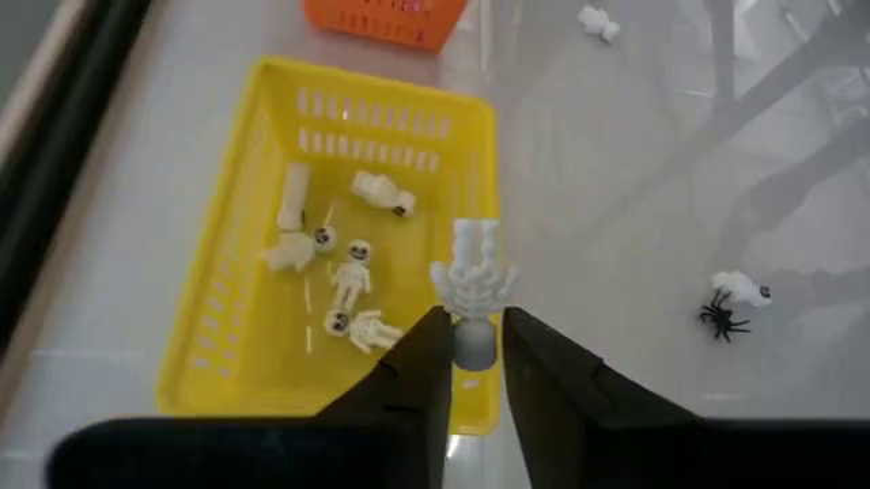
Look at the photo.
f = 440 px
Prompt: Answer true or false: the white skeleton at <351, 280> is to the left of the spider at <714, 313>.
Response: true

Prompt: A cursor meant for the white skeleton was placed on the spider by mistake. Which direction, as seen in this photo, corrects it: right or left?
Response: left

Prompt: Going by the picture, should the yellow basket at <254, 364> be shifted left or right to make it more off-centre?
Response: left

